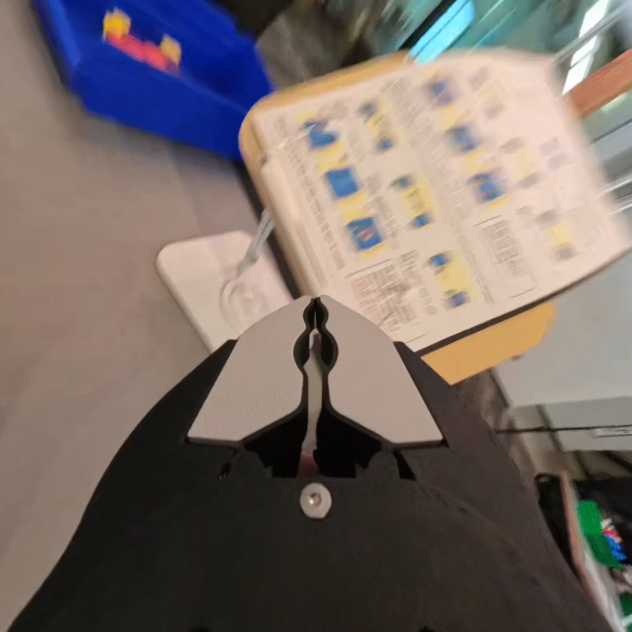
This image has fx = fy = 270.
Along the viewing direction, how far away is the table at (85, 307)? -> Relative to the camera, the table at (85, 307) sits at a depth of 25.9 cm.
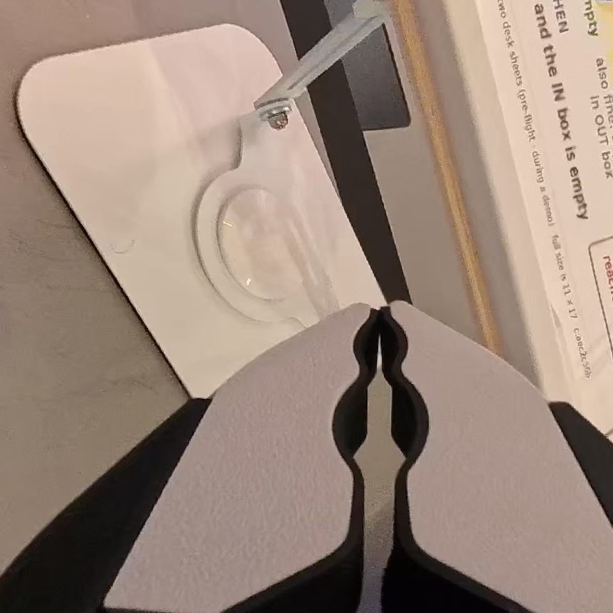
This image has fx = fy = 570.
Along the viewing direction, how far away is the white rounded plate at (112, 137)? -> Relative to the camera, the white rounded plate at (112, 137) sits at a depth of 28.4 cm.
